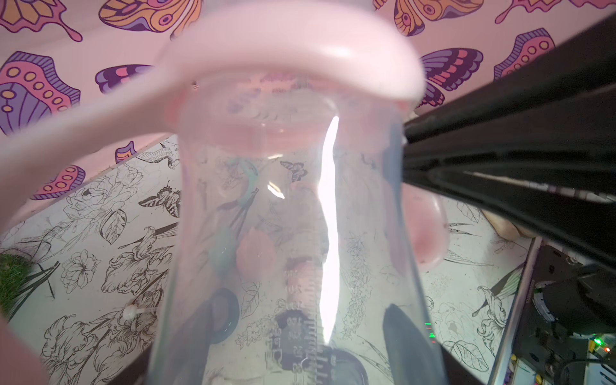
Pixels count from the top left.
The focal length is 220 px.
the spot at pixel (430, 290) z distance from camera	0.346 meters
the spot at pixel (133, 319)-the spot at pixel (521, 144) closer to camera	The spot at pixel (521, 144)
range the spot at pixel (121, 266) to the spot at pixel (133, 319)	0.089 meters
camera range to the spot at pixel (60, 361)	0.292 meters
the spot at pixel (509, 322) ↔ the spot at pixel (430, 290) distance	0.112 meters
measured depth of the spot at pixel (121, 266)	0.361 meters
